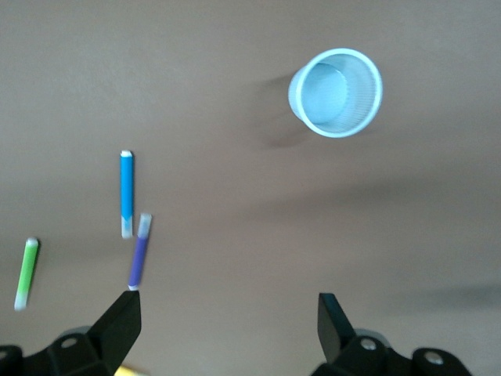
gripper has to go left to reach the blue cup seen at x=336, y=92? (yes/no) No
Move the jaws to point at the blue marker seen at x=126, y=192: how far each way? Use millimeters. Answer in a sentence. In the plane at right angles to the fingers, the tool must move to align with the blue marker seen at x=126, y=192 by 172 mm left and 22 mm up.
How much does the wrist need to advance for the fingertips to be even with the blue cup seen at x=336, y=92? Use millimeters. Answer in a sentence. The axial distance from the jaws to the blue cup seen at x=336, y=92 is 261 mm.
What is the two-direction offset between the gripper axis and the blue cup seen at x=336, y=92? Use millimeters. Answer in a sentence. To center the blue cup seen at x=336, y=92 on the tool axis, the gripper moves 126 mm right and 160 mm up.
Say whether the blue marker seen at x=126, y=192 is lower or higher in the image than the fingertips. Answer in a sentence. In the image, the blue marker seen at x=126, y=192 appears higher than the fingertips.
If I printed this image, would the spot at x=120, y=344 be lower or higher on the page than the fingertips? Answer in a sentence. In the image, the spot at x=120, y=344 appears lower than the fingertips.
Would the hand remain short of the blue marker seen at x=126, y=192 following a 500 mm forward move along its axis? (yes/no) No
